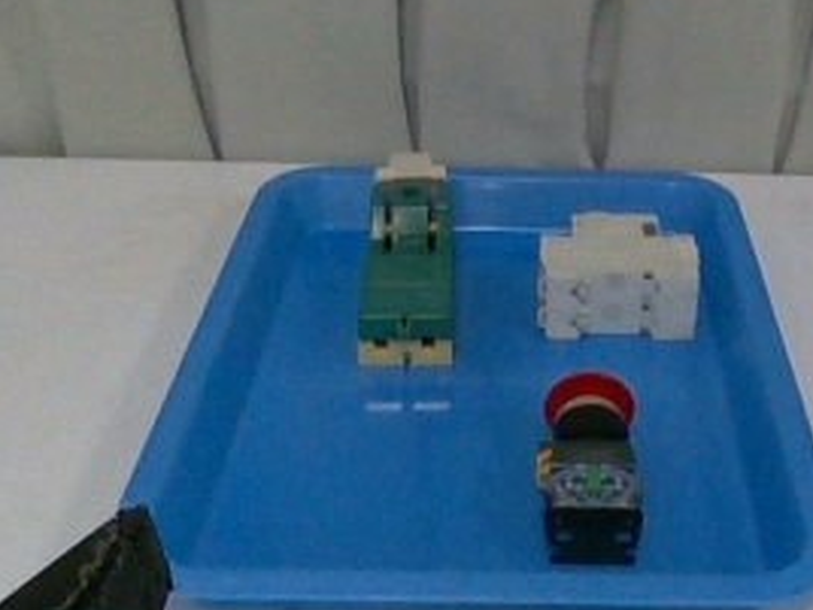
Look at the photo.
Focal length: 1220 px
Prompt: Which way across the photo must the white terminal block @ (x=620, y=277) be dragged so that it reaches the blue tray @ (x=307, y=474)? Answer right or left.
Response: Left.

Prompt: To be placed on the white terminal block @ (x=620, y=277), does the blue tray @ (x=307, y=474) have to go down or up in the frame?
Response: Up.

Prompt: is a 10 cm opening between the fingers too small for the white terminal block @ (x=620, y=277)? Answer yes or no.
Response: No.

